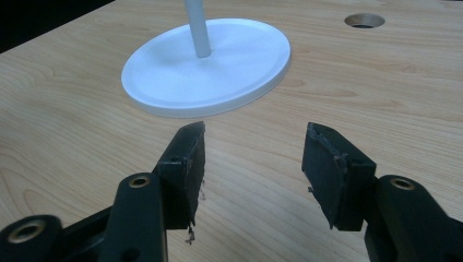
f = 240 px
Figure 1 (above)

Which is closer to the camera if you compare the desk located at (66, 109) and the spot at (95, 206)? the spot at (95, 206)
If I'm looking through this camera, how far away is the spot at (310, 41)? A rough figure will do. 30 cm
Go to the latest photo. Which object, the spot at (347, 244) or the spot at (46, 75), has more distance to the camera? the spot at (46, 75)
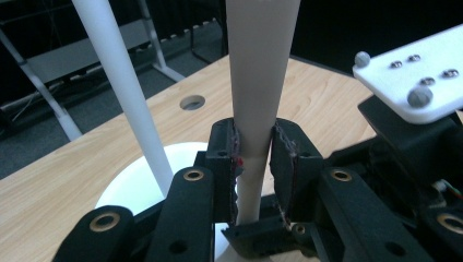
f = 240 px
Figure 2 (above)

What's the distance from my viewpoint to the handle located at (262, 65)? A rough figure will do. 7 cm
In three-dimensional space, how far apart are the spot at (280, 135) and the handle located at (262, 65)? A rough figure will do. 3 cm
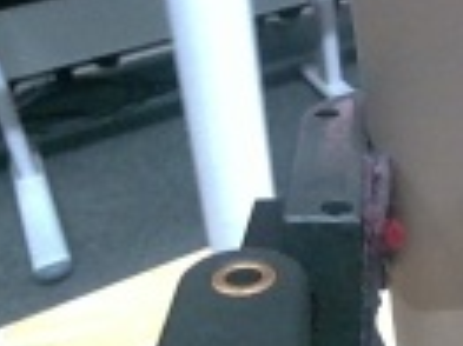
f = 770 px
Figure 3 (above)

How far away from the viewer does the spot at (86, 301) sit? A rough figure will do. 50 cm
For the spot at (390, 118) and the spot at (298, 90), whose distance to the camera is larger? the spot at (298, 90)
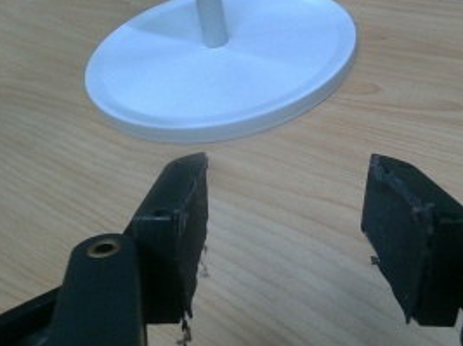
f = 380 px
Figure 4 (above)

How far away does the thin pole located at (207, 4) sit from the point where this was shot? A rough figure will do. 27 cm
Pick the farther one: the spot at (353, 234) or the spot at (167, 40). the spot at (167, 40)
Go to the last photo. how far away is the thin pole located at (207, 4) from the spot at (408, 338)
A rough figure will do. 24 cm
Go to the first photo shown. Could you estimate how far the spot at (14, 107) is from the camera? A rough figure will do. 30 cm
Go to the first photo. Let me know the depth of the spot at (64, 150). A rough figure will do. 23 cm
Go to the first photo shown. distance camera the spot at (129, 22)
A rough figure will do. 45 cm
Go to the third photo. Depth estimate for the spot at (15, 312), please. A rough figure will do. 139 cm
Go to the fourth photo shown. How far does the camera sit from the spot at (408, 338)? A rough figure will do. 14 cm
